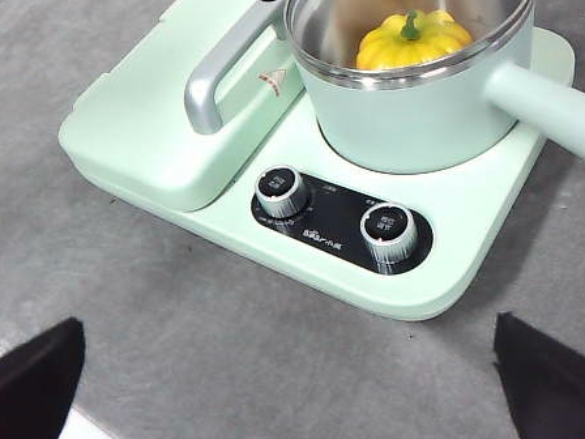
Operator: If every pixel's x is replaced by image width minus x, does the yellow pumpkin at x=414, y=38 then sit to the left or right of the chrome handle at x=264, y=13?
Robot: left
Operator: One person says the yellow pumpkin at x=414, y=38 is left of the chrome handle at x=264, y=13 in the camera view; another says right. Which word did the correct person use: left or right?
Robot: right
